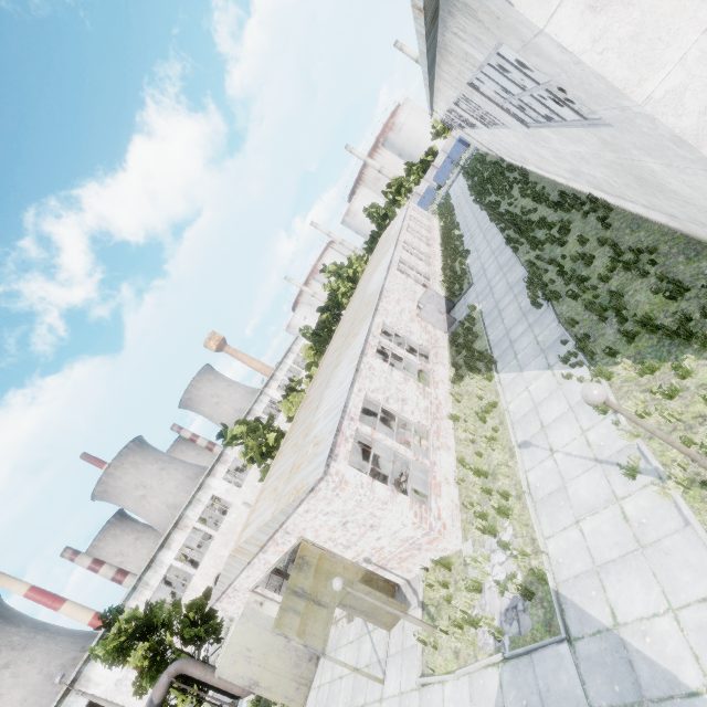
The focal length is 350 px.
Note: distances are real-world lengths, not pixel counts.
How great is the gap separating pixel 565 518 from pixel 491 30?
944cm

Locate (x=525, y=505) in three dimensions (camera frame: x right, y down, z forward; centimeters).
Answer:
(462, 409, 952)

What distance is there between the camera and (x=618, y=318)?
973cm

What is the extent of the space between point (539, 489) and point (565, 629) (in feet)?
10.2

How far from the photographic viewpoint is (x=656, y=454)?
716 centimetres

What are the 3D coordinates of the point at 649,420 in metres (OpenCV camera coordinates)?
(6.42, 1.45, 7.68)

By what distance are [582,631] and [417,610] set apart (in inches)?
231

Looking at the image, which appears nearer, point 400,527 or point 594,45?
point 594,45

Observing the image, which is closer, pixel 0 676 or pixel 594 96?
pixel 594 96

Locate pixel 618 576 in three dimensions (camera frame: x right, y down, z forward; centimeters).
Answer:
(498, 419, 666)

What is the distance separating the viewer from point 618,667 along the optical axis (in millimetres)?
5945

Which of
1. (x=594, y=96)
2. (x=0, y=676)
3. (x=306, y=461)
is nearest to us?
(x=594, y=96)

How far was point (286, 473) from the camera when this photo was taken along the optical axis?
43.9 ft

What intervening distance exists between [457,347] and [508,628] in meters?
13.3

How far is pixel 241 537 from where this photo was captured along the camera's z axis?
13.2 m

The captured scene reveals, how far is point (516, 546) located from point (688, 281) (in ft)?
25.3

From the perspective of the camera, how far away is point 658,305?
900cm

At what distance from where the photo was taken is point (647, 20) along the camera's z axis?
142 inches

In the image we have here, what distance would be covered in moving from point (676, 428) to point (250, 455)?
89.4 ft

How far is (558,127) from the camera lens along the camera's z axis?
749cm

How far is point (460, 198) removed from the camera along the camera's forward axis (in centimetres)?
4359

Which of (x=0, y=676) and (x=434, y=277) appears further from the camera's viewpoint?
(x=0, y=676)

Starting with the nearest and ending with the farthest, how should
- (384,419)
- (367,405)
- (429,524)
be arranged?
(429,524), (384,419), (367,405)
